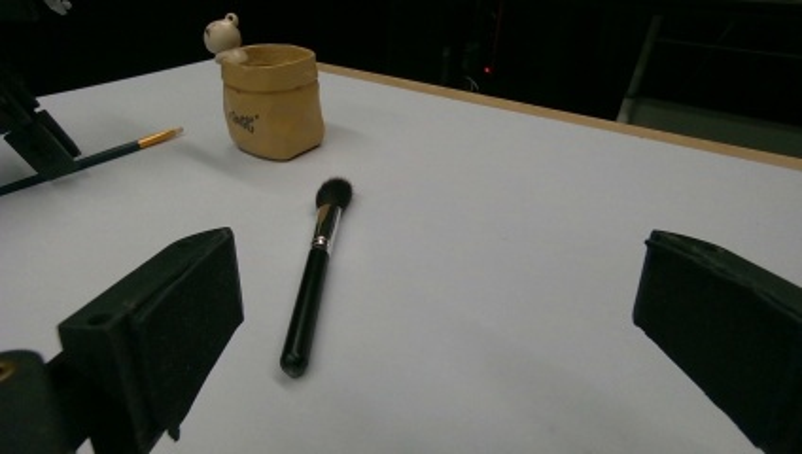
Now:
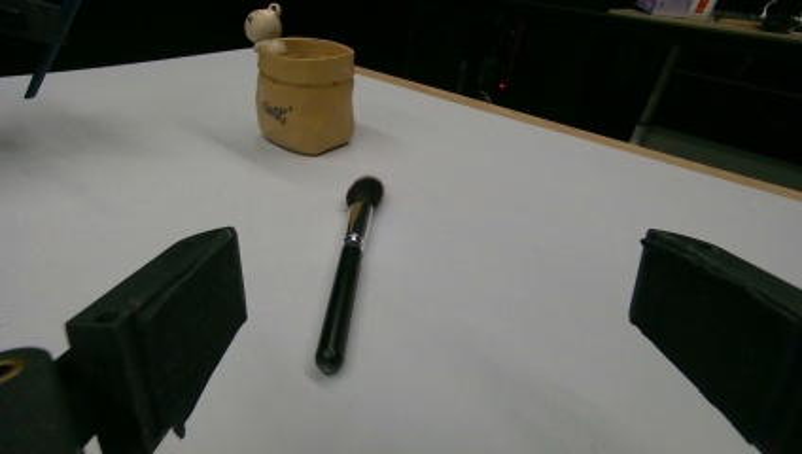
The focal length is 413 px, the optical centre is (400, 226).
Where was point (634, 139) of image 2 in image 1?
[622, 114]
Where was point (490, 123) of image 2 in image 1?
[463, 112]
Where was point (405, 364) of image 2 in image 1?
[371, 361]
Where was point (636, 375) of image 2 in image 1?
[598, 353]
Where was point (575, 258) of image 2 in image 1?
[544, 241]
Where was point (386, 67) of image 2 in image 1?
[368, 62]
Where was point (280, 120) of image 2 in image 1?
[248, 128]
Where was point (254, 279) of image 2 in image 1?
hidden
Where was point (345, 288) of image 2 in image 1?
[310, 292]
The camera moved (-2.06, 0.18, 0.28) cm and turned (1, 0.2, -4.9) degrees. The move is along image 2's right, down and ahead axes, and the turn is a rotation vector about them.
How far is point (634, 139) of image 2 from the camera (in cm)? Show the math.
Same point in image 1: (622, 114)
Lens distortion: small
Corrected for the turn = (622, 114) rotated by (-1, -0.2, 4.9) degrees = (628, 141)
Parallax in x = 628 - 634 = -6 px, too small to triangulate
Estimated depth: about 151.2 cm
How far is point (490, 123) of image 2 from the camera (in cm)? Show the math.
Same point in image 1: (463, 112)
Lens distortion: small
Corrected for the turn = (463, 112) rotated by (-1, -0.2, 4.9) degrees = (470, 125)
Parallax in x = 470 - 490 = -20 px
Pixels from centre = 470 - 400 = 70 px
Depth = (focal length * move right - pixels from centre * move ahead) / parallax = (413 * (-2.06) - 70 * 0.28) / (-20) = (-850.78 - 19.6) / (-20) = -870.38 / (-20) = 43.5 cm
